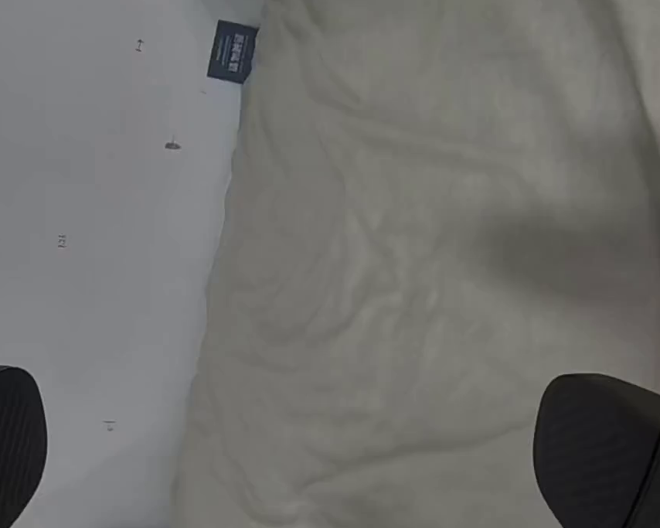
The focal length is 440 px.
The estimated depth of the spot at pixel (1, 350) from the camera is 115.7 cm.
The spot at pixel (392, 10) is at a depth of 40.5 cm.
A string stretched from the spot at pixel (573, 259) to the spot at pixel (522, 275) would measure 4.0 cm.
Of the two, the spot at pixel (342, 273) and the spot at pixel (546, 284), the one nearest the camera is the spot at pixel (546, 284).
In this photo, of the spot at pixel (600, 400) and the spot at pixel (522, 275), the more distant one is the spot at pixel (522, 275).
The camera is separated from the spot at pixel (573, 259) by 23.6 cm.
